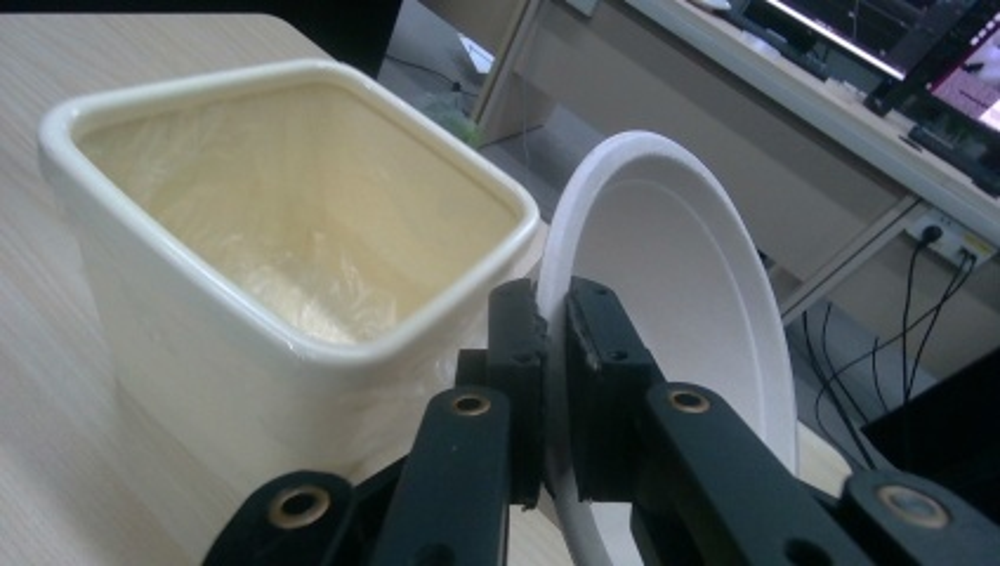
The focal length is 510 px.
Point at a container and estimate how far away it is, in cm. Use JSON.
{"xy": [303, 234], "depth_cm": 34.1}
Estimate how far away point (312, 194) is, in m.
0.32
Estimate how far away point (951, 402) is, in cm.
131.1
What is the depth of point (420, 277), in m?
0.32
